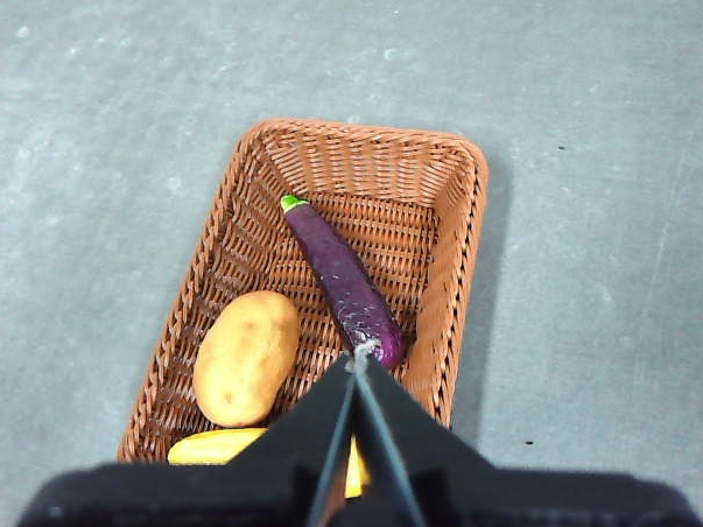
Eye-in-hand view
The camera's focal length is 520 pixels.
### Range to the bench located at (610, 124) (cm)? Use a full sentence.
Along the camera's viewing axis, the bench located at (610, 124) is 44.3 cm out.

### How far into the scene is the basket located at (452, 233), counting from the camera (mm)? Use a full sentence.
From the viewpoint of this photo, the basket located at (452, 233) is 374 mm away.

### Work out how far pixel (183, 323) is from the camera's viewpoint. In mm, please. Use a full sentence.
Pixel (183, 323) sits 357 mm from the camera.

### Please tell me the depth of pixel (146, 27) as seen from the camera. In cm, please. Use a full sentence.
In this image, the depth of pixel (146, 27) is roughly 56.8 cm.

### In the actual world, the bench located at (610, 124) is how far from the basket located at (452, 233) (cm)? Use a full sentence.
Taking depth into account, the bench located at (610, 124) and the basket located at (452, 233) are 18.9 cm apart.

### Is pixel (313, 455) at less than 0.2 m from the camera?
yes

